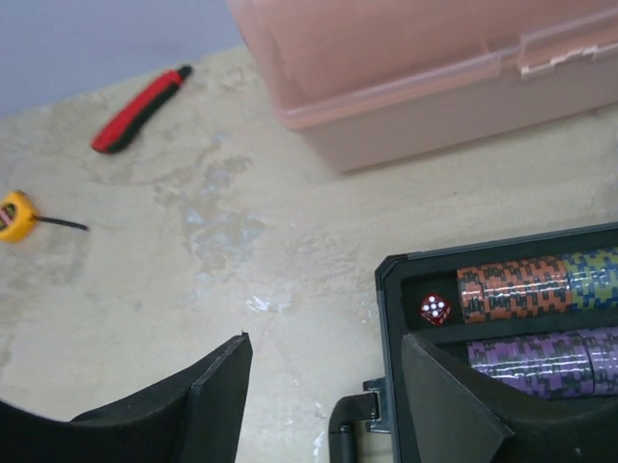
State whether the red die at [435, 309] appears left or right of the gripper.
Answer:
The answer is right.
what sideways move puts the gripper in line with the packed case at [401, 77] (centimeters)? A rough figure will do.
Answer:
About 5 cm to the right.
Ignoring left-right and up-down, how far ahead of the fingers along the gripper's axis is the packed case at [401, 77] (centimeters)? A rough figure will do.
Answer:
21 cm more.
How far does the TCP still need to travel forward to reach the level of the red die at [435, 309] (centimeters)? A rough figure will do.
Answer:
10 cm forward.
